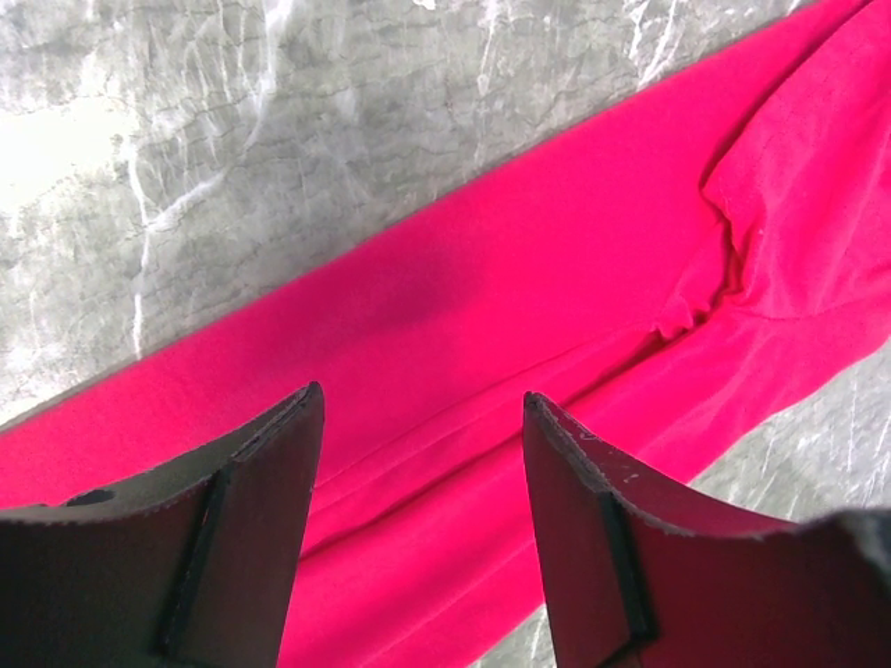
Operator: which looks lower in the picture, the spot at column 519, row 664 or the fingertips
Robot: The spot at column 519, row 664.
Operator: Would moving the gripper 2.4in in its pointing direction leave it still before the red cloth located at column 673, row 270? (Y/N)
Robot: Y.
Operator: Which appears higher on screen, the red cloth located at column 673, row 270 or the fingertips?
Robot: The red cloth located at column 673, row 270.
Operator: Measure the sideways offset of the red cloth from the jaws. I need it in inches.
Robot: 4.5 to the right
